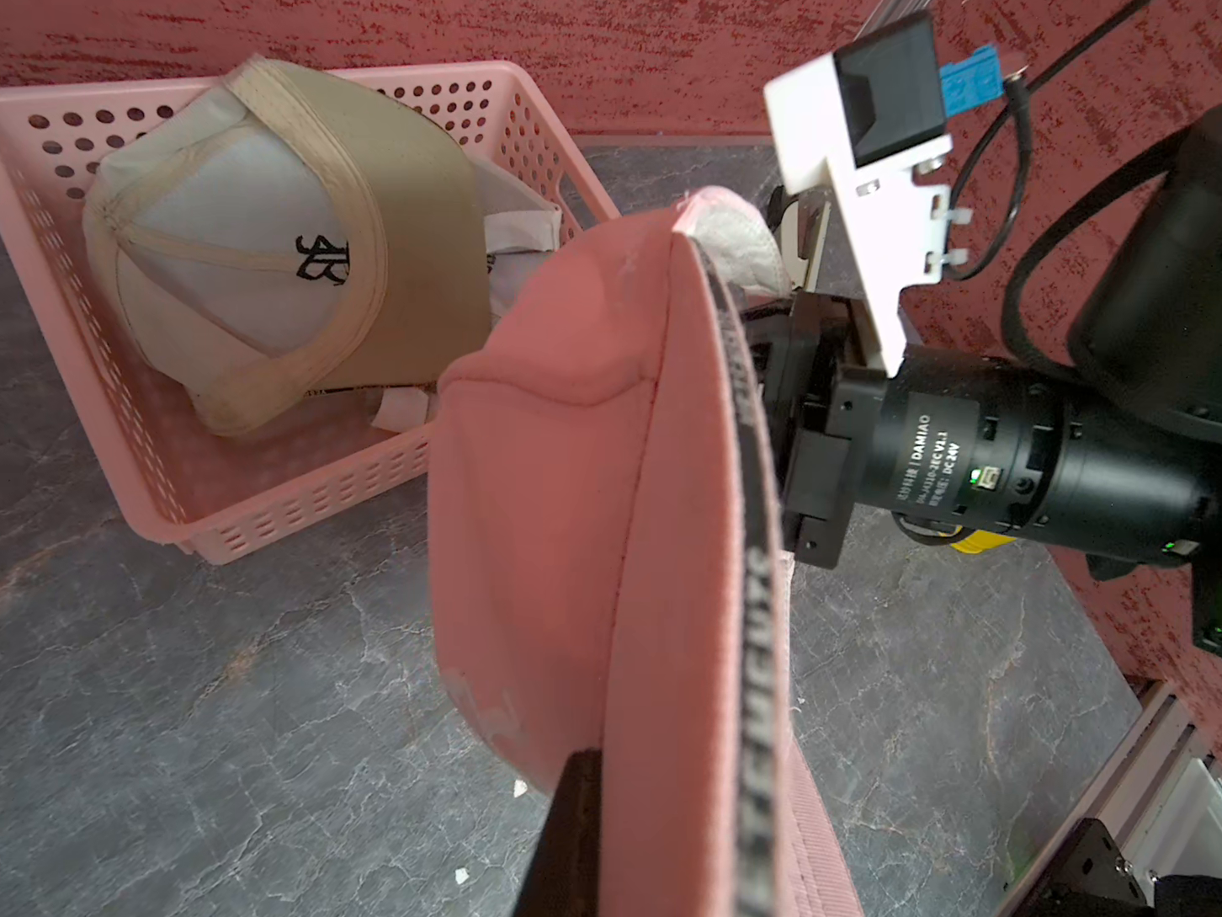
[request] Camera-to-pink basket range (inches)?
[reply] 13.0
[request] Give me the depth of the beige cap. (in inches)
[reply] 15.1
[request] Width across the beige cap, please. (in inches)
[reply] 8.8
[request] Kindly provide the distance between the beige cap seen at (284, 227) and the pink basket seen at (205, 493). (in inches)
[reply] 6.9
